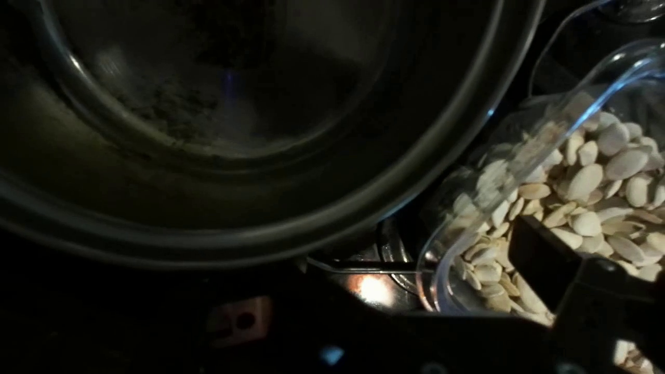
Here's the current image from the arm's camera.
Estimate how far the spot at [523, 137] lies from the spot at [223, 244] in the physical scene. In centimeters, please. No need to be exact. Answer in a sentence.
A straight line from the spot at [223, 244] to the spot at [523, 137] would be 14 centimeters long.
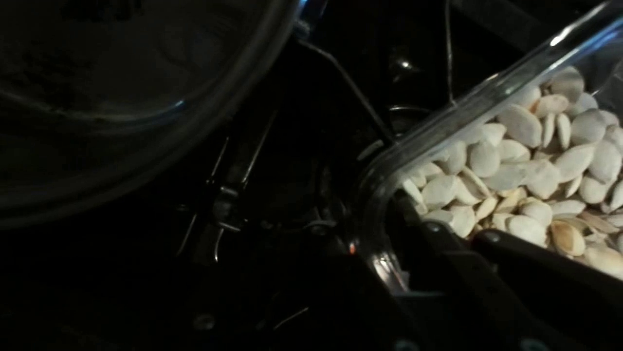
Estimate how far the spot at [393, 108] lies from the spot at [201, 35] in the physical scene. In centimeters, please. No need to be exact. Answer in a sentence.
A straight line from the spot at [201, 35] to the spot at [393, 108] would be 12 centimeters long.
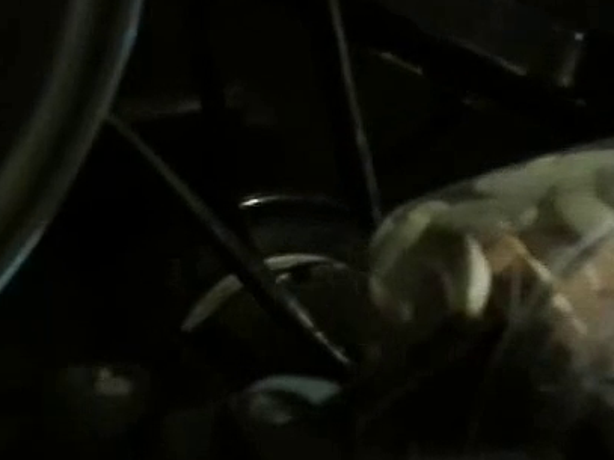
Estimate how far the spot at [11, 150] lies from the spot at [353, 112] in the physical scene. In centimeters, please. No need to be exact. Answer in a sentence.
A straight line from the spot at [353, 112] to the spot at [11, 150] would be 14 centimeters long.
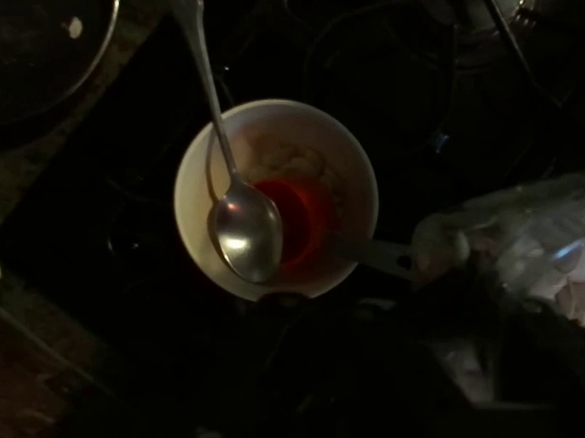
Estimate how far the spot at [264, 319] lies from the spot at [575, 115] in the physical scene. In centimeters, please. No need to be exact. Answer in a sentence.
A straight line from the spot at [575, 115] to the spot at [264, 319] would be 34 centimeters long.
